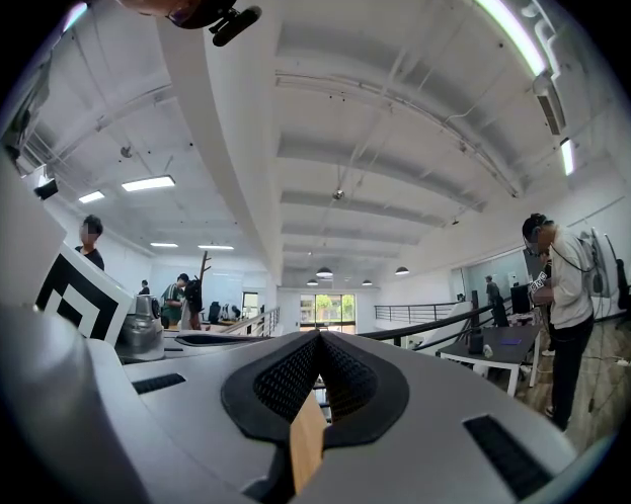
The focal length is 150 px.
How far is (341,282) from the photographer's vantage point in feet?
20.15

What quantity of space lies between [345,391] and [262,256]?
2.98 m

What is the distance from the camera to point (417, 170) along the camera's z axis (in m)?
2.42

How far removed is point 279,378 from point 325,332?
44mm

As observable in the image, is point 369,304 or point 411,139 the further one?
point 369,304

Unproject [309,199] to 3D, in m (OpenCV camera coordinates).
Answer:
(-0.143, -1.189, 3.383)

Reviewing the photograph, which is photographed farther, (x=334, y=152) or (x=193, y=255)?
(x=193, y=255)

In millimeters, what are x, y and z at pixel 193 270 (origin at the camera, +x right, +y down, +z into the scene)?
(-4185, 621, 4484)

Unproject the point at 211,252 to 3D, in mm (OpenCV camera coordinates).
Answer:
(-3530, 3, 4640)

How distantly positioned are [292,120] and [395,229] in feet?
13.65

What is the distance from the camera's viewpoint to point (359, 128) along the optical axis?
180.2 centimetres

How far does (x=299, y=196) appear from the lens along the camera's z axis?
3.35 m

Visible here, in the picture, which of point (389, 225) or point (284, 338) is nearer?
point (284, 338)

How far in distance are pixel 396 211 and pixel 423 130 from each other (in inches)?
93.91

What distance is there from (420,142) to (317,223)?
3122mm

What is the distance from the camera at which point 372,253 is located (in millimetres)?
5619

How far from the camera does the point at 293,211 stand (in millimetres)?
3778

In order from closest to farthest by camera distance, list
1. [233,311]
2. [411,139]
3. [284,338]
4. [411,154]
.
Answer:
1. [284,338]
2. [411,139]
3. [411,154]
4. [233,311]

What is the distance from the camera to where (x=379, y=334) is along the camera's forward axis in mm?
1122

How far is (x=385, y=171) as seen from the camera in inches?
97.10

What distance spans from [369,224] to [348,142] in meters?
2.63

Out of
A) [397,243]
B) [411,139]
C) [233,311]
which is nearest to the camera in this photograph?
[411,139]

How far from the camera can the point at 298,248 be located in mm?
5271
